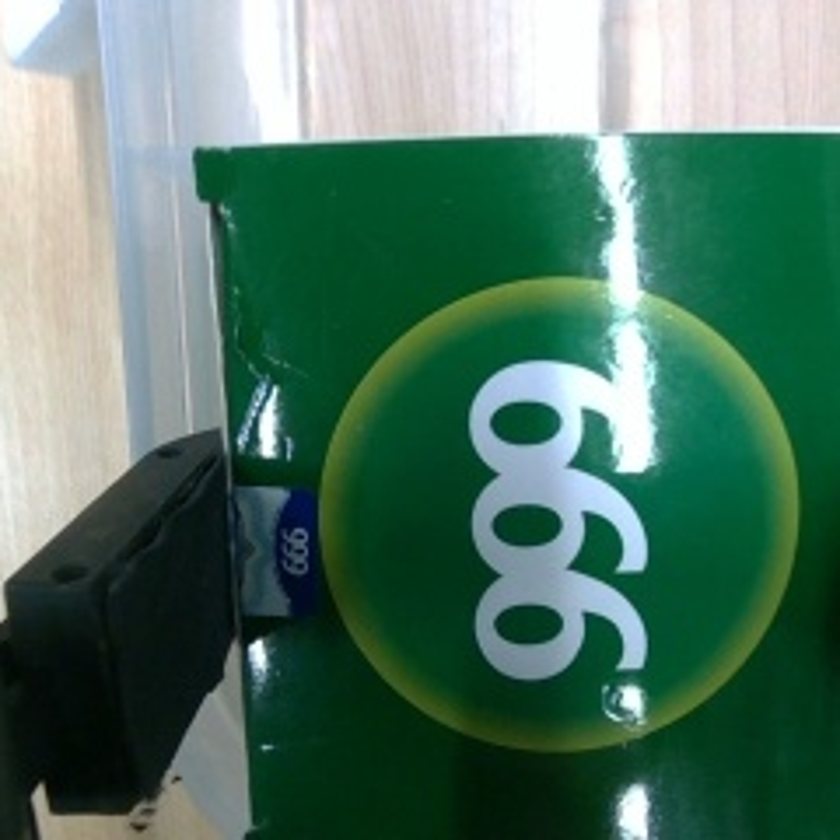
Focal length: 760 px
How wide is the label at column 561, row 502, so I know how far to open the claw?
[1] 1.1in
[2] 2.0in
2
